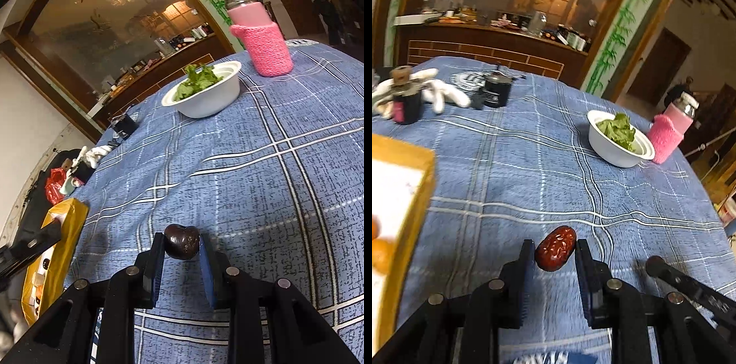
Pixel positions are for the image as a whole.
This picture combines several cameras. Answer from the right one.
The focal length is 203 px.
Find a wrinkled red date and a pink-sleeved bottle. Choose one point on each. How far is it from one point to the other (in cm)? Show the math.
Wrinkled red date: pixel (556, 248), depth ≈ 13.5 cm
Pink-sleeved bottle: pixel (671, 129), depth ≈ 37.7 cm
Difference in the image plane ≈ 31.1 cm
Depth difference = 37.7 − 13.5 = 24.2 cm
Straight-line distance = √(difference in the image plane² + depth difference²) = √(31.1² + 24.2²) = 39.4 cm
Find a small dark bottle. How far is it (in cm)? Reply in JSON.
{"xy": [406, 102], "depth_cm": 22.1}
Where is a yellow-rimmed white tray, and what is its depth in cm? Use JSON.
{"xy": [421, 182], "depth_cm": 15.7}
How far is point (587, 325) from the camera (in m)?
0.164
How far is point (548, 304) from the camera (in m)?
0.167
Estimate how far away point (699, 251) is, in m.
0.298
